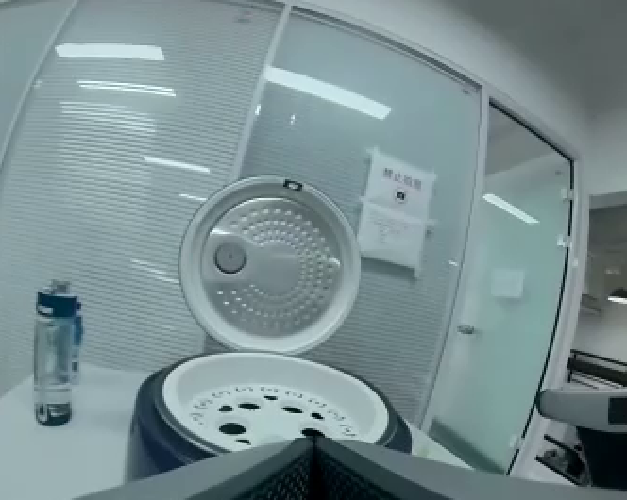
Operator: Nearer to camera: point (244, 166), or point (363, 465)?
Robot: Point (363, 465)
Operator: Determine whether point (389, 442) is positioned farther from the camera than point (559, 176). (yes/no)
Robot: No
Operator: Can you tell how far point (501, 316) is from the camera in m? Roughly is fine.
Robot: 1.9 m
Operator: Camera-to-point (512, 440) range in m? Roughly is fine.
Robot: 1.4 m
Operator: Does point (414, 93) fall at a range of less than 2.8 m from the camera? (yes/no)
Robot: Yes
